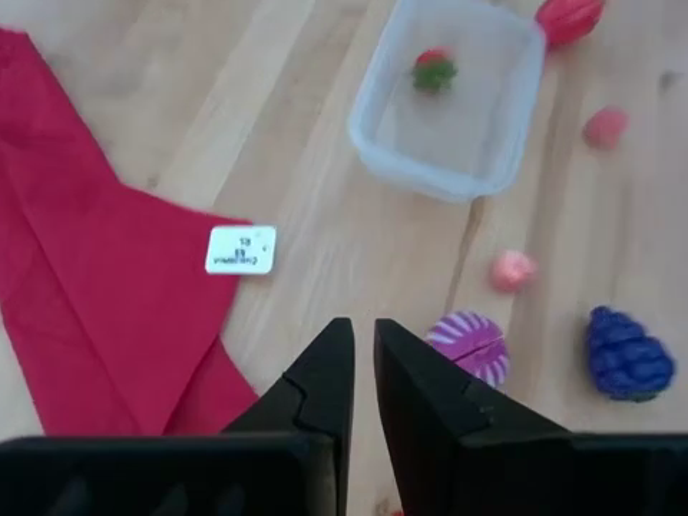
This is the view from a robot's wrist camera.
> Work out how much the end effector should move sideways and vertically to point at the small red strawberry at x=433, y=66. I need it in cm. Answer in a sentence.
Shift 7.8cm right and 7.7cm up.
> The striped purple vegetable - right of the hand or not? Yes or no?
Yes
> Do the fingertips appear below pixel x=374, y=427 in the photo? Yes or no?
No.
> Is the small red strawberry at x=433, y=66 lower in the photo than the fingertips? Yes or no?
No.
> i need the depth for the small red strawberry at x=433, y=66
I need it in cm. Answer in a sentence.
The small red strawberry at x=433, y=66 sits about 38.3cm away.
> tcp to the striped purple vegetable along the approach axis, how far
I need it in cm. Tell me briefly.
15.5cm more.
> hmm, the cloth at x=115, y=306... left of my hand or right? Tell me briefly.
My answer: left.
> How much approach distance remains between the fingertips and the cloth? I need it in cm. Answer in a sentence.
That'd be 18.3cm.
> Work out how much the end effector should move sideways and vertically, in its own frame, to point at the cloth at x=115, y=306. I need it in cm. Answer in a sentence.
You'd move 15.1cm left and 7.7cm down.
